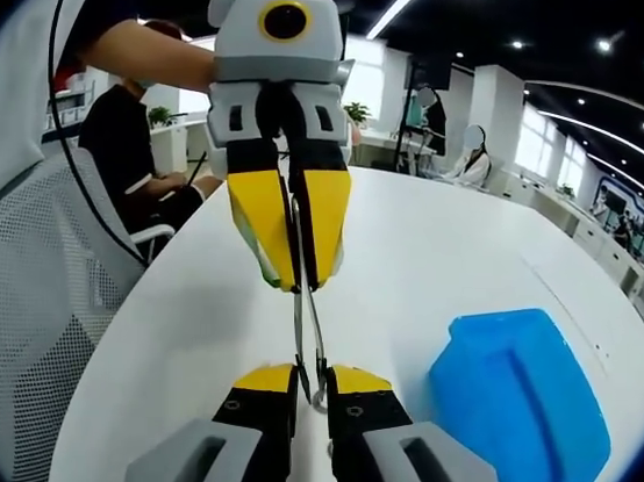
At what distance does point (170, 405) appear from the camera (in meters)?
0.11

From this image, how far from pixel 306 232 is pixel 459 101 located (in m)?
4.95

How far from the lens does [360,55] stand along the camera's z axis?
325.5 cm

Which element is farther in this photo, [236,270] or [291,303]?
[236,270]

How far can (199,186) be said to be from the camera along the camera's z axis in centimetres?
79.1

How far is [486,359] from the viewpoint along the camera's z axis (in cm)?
16.1

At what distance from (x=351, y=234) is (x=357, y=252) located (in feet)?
0.15

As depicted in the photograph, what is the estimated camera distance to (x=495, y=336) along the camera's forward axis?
14.9 cm

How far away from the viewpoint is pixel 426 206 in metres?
0.49

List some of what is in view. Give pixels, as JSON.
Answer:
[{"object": "tweezers", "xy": [307, 318]}]

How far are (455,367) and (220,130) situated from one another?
18.9 centimetres

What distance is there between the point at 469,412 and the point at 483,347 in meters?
0.07

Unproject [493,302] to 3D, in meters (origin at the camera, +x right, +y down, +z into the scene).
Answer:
(0.205, 0.070, 0.235)

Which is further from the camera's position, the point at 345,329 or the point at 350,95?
the point at 350,95

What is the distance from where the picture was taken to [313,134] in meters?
0.11

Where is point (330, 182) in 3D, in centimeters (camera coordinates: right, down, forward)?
(0.4, -2.4, 10.0)

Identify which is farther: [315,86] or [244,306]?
[244,306]

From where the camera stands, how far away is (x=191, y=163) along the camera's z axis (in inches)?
140.17
